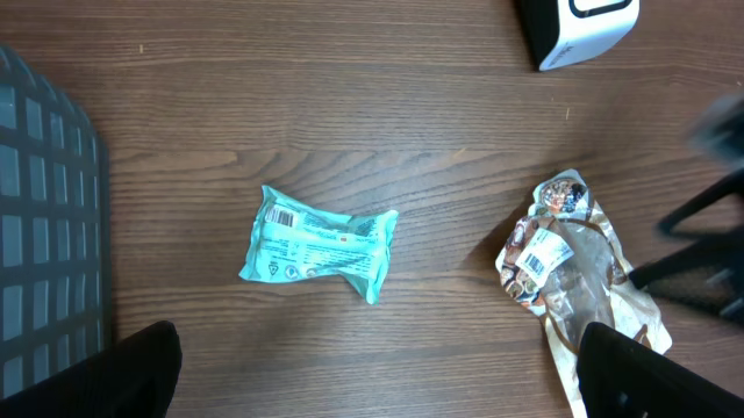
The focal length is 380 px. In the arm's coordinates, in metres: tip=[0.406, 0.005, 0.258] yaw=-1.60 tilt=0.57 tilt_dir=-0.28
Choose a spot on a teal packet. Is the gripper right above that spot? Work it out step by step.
Teal packet: at (310, 243)
Going straight down, the gripper lands at: (328, 274)
Offset right in the picture ~ -0.016 m
Offset up in the picture ~ 0.028 m
Picture right, in the arm's axes = (cos(yaw), sin(yaw)) = (cos(-1.60), sin(-1.60)) = (-0.029, -1.000)
Picture up, in the arm's axes = (-sin(yaw), cos(yaw)) = (1.000, -0.029)
Move = offset right * picture right + offset up * picture up = -0.016 * (-0.029, -1.000) + 0.028 * (1.000, -0.029) = (0.028, 0.015) m
New position = tip + move = (0.406, 0.005) + (0.028, 0.015) = (0.434, 0.020) m
Distance to move = sqrt(0.028**2 + 0.015**2) = 0.032 m
Lined up (within 0.02 m)? 0.032 >= 0.02, so no
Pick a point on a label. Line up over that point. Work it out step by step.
Label: at (549, 251)
Going straight down, the gripper lands at: (328, 274)
Offset right in the picture ~ 0.202 m
Offset up in the picture ~ 0.023 m
Picture right, in the arm's axes = (cos(yaw), sin(yaw)) = (cos(-1.60), sin(-1.60)) = (-0.029, -1.000)
Picture up, in the arm's axes = (-sin(yaw), cos(yaw)) = (1.000, -0.029)
Move = offset right * picture right + offset up * picture up = 0.202 * (-0.029, -1.000) + 0.023 * (1.000, -0.029) = (0.017, -0.203) m
New position = tip + move = (0.406, 0.005) + (0.017, -0.203) = (0.423, -0.198) m
Distance to move = sqrt(0.017**2 + (-0.203)**2) = 0.204 m
Lined up to begin with (within 0.02 m)? 0.204 >= 0.02, so no
